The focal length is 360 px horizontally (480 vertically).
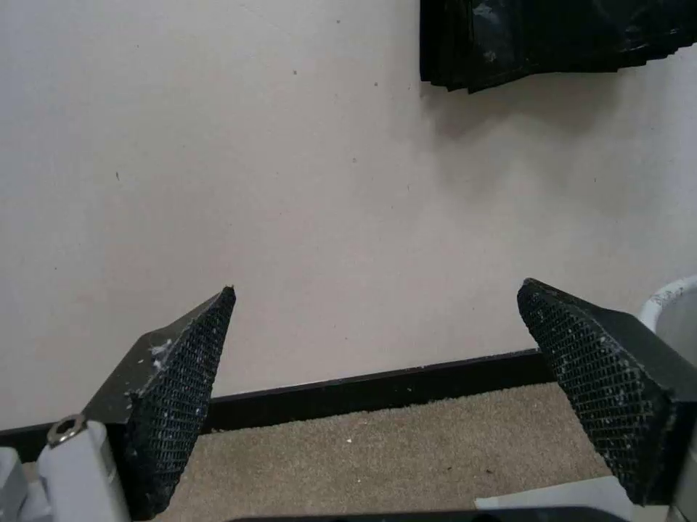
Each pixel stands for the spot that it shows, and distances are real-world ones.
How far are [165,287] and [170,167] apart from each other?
14.2cm

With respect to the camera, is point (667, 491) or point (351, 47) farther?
point (351, 47)

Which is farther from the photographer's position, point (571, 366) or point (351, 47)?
point (351, 47)

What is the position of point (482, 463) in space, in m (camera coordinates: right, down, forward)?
(0.199, 0.218, 0.520)

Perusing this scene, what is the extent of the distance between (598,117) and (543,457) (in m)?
0.38

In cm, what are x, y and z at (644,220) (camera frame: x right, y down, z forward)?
(46.5, -5.5, 54.9)

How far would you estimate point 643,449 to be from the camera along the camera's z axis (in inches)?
3.02

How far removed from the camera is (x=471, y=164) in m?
0.51

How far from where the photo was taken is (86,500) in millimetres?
67

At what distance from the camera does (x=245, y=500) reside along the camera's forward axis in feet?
1.70

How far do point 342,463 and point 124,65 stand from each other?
51.7cm

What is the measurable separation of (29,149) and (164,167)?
0.583ft

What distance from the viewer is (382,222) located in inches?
20.92

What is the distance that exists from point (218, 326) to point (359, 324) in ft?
1.56

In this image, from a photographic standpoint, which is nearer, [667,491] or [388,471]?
[667,491]

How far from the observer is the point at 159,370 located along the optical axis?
0.279 feet

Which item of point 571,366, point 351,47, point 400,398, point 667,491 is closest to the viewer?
point 667,491

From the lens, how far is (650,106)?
496 millimetres

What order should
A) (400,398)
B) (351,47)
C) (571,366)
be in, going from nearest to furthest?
1. (571,366)
2. (351,47)
3. (400,398)

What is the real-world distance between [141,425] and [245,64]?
452 millimetres

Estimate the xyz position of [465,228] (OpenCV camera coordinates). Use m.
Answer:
(0.180, -0.044, 0.541)

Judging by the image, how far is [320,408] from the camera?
24.14 inches

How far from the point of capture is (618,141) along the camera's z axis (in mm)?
510
